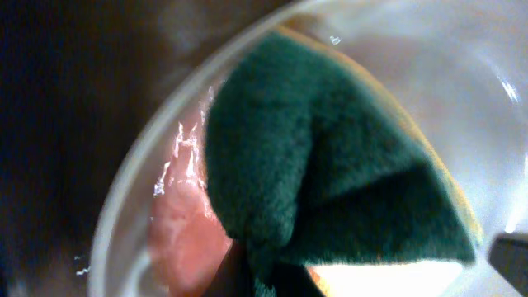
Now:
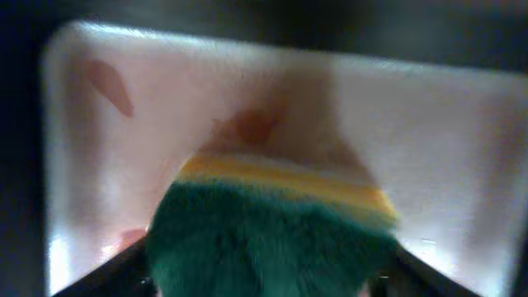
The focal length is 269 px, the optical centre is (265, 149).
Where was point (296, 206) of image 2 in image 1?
moved
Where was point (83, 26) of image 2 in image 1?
out of view
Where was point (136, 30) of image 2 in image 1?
out of view
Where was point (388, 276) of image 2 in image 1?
on the gripper
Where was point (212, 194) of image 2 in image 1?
moved
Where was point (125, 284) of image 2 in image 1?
on the gripper
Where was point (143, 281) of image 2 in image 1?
on the gripper
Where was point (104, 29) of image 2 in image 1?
out of view
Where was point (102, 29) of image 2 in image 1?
out of view
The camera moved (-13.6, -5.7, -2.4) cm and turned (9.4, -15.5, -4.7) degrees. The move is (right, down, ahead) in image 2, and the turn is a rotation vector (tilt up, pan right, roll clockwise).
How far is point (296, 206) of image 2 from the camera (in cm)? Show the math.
Same point in image 1: it moved, so can't triangulate
Estimated depth ≈ 7.2 cm
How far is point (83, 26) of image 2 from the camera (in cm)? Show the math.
Same point in image 1: out of view, so can't triangulate
Estimated depth ≈ 9.2 cm
